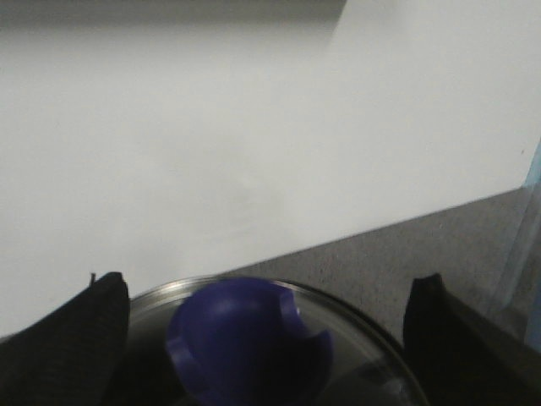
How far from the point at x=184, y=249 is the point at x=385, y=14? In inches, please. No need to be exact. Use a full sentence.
From the point at x=385, y=14 to the point at x=184, y=249 it is 12 inches.
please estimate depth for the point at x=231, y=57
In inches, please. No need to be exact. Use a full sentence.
The camera is separated from the point at x=231, y=57 by 15 inches.
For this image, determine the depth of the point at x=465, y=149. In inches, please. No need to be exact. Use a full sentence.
From where the picture was taken, the point at x=465, y=149 is about 22 inches away.
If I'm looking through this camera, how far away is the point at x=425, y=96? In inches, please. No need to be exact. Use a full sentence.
The distance between the camera and the point at x=425, y=96 comes out to 19 inches.
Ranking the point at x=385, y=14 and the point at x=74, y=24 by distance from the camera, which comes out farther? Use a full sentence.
In this photo, of the point at x=385, y=14 and the point at x=74, y=24, the more distant one is the point at x=385, y=14.
